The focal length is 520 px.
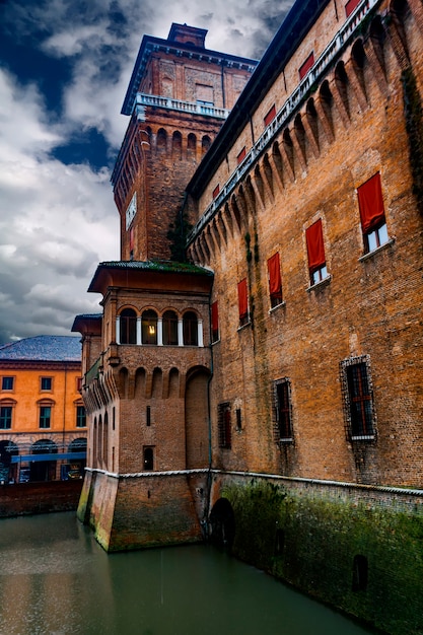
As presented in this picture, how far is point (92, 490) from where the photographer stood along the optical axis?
2650 cm

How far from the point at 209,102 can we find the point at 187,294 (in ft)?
47.6

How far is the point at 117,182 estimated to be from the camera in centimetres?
3400

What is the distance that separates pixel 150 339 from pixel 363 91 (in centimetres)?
1313

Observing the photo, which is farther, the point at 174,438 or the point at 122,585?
the point at 174,438

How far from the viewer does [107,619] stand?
12.9 m

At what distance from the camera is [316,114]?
48.2ft

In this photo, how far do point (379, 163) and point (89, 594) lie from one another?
46.1 feet

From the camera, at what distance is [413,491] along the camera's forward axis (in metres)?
10.7

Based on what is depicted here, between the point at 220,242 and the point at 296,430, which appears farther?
the point at 220,242

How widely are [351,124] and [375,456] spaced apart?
332 inches

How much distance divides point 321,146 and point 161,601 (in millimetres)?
13408

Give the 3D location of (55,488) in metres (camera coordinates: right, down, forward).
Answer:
(-9.55, 10.45, 31.55)

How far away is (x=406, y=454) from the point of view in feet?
36.1

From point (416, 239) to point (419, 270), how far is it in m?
0.66

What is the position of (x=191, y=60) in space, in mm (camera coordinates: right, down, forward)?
(-1225, -15524, 31156)

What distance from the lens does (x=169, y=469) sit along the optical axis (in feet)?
69.9

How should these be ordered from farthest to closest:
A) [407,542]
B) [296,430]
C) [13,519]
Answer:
[13,519] > [296,430] > [407,542]

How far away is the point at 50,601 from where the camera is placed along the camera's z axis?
14.4 m

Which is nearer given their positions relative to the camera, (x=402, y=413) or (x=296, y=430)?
(x=402, y=413)

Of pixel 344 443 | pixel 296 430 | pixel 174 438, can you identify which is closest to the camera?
pixel 344 443

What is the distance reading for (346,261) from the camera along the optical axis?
1345 centimetres

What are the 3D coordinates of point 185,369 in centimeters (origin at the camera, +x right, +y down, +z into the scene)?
(-114, 225, 2225)
